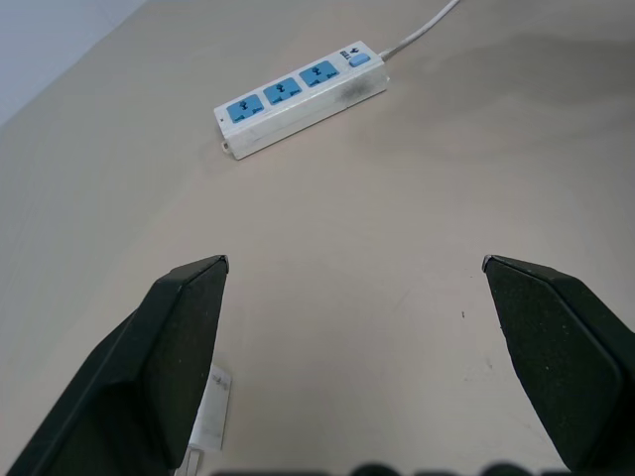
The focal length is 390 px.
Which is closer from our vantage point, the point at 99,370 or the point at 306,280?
the point at 99,370

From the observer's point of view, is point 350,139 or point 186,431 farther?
point 350,139

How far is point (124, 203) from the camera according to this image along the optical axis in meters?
0.393

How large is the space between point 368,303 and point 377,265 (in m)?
0.031

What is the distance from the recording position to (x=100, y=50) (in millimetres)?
636

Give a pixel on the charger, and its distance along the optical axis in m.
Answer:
(210, 415), 0.237 m

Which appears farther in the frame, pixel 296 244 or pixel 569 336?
pixel 296 244

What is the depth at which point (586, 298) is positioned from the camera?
0.070 metres

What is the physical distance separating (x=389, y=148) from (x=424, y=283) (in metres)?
0.137

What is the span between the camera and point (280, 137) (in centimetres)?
38.8

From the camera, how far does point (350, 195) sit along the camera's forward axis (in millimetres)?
326

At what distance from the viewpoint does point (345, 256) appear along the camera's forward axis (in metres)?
0.294

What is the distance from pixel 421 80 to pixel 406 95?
0.025 m

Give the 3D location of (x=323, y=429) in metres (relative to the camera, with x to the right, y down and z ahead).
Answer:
(0.004, 0.111, 0.228)

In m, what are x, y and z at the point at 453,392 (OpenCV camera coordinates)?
(0.078, 0.086, 0.221)

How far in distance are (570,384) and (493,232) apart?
0.724 feet

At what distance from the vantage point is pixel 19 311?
346mm

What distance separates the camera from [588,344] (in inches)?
2.52
